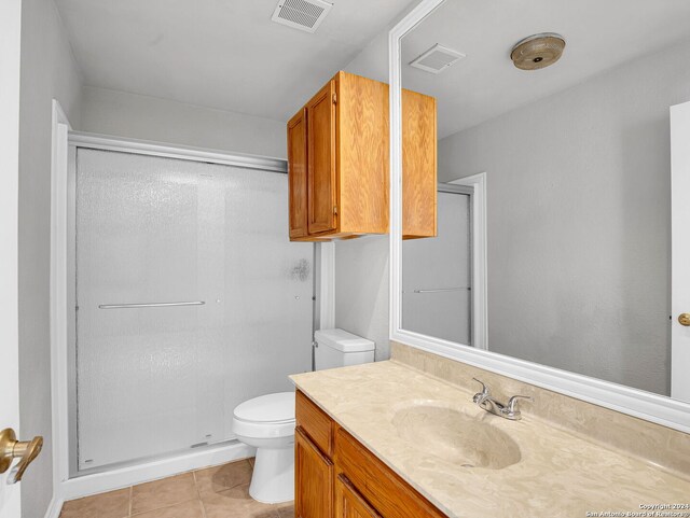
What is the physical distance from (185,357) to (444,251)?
1714 mm

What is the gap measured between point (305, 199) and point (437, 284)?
0.87 meters

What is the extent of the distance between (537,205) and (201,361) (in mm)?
2073

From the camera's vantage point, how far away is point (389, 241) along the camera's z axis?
1.78 m

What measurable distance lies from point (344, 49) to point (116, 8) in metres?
1.18

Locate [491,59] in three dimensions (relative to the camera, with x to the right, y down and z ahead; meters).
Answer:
(0.53, -0.73, 1.29)

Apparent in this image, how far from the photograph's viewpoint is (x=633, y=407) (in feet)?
2.83

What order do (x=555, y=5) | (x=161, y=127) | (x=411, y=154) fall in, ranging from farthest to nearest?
(x=161, y=127) > (x=411, y=154) > (x=555, y=5)

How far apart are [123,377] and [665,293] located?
96.7 inches

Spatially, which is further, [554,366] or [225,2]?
[225,2]

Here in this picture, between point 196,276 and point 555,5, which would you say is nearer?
point 555,5

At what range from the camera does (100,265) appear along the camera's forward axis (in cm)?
202

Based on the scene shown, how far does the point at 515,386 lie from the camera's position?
113 centimetres

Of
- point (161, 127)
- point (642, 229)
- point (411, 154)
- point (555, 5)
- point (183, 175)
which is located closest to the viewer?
point (642, 229)

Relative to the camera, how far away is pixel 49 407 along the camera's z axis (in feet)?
5.59

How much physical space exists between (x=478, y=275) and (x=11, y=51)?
1360 millimetres

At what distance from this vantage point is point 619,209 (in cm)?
88

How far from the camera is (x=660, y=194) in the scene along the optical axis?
0.81 metres

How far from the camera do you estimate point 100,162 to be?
2.02 meters

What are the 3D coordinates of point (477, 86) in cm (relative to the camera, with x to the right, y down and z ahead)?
(50, -66, 135)

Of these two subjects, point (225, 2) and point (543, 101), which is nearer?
point (543, 101)

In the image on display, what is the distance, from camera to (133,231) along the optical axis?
210 centimetres

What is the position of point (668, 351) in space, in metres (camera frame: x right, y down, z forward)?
(0.74, 0.21, 0.81)
